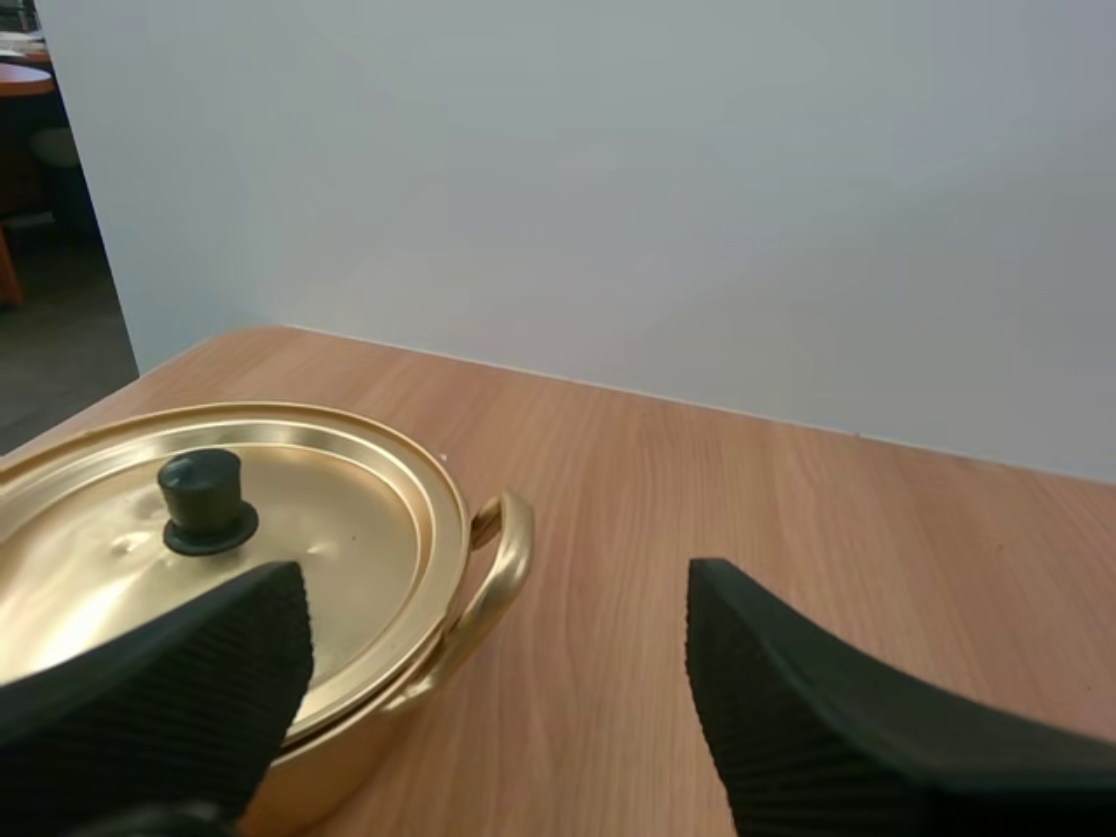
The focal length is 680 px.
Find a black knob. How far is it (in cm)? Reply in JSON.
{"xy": [211, 522], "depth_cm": 21.3}
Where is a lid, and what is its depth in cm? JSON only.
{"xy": [346, 497], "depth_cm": 24.5}
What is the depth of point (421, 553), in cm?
22.2
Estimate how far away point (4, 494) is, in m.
0.220
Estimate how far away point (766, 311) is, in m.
0.455
